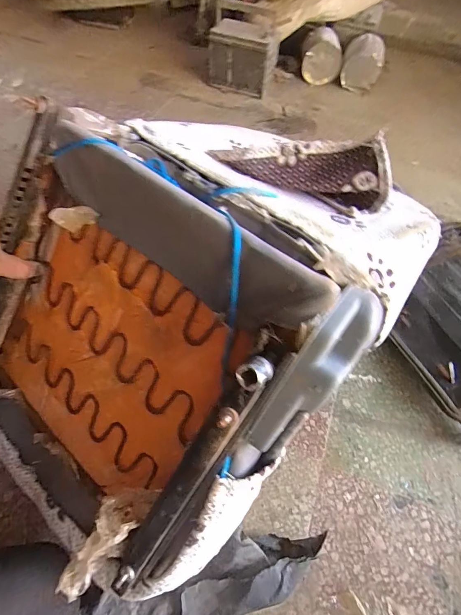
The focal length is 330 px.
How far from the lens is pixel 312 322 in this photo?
0.27m

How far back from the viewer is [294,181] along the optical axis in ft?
1.62

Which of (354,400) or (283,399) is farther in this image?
(354,400)

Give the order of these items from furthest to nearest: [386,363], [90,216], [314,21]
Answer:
[314,21], [386,363], [90,216]

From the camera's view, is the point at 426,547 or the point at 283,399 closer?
the point at 283,399

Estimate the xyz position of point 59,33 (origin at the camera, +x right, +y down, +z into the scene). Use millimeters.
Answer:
(-767, -1232, 1478)

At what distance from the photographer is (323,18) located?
4.149 ft

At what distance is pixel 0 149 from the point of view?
1.03 meters

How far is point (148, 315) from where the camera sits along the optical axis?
38.1 cm

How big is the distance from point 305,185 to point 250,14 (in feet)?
3.87

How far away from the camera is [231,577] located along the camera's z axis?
0.48 metres

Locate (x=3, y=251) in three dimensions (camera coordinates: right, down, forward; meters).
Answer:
(-0.300, -0.074, 0.436)

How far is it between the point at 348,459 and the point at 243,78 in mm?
1323

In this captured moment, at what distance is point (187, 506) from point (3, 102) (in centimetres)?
150.4

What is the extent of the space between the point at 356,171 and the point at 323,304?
296mm

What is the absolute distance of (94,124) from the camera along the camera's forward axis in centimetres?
42.2

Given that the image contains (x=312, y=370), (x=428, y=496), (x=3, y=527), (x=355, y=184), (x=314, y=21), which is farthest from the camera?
(x=314, y=21)

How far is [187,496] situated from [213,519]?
0.124 ft

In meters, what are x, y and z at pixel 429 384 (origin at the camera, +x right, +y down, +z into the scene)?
(0.395, 0.153, 0.653)

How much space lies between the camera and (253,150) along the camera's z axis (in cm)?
48.5

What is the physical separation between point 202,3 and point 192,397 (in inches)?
69.77

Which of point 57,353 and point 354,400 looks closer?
point 57,353

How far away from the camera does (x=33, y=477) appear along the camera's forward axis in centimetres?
46.2
